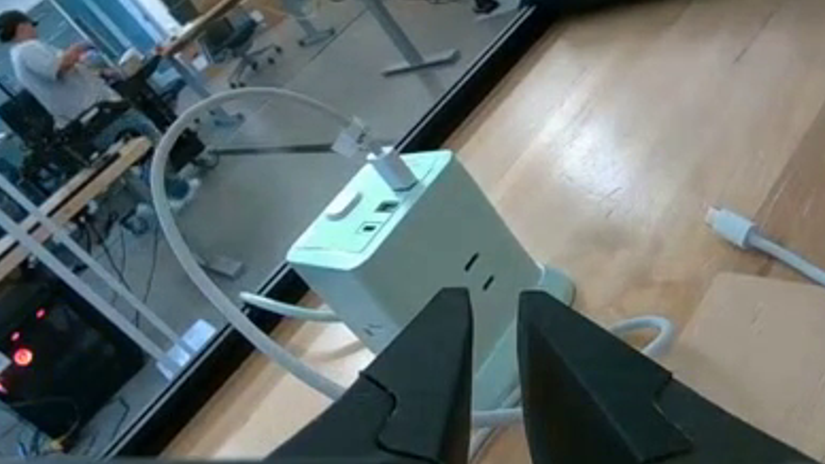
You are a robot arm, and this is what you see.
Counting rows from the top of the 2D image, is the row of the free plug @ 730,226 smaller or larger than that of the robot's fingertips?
smaller
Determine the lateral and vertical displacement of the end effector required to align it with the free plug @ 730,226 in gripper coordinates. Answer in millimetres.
right 104 mm, then down 46 mm
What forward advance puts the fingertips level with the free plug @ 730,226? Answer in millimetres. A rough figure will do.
149 mm
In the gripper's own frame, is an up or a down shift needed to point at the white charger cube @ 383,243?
down
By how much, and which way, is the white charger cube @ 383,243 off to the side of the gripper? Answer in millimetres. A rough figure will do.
left 28 mm
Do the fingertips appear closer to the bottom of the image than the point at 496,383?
no
